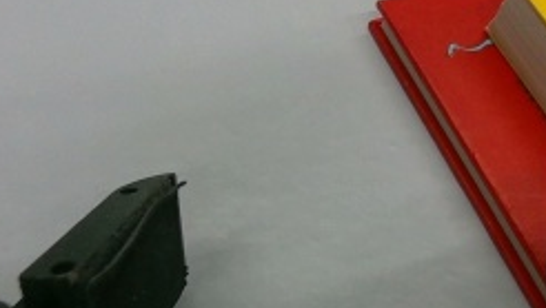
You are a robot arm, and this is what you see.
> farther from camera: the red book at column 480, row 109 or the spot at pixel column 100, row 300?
red book at column 480, row 109
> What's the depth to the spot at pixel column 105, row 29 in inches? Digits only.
5.9
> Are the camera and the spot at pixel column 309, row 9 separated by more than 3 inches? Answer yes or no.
Yes.
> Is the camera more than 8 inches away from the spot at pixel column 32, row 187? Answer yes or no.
No.
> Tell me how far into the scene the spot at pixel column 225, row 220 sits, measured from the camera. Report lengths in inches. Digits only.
4.6
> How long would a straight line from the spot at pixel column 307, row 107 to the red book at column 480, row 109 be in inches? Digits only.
1.8
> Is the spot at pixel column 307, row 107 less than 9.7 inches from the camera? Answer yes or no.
Yes.
